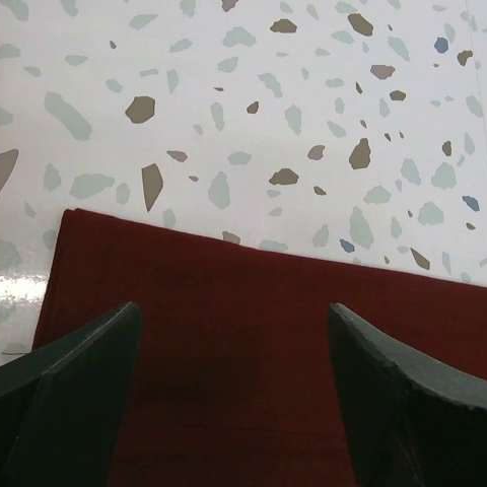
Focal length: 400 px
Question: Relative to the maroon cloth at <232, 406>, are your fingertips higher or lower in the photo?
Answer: The fingertips are higher in the photo.

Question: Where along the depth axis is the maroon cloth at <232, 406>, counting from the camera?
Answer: It's 201 millimeters away.

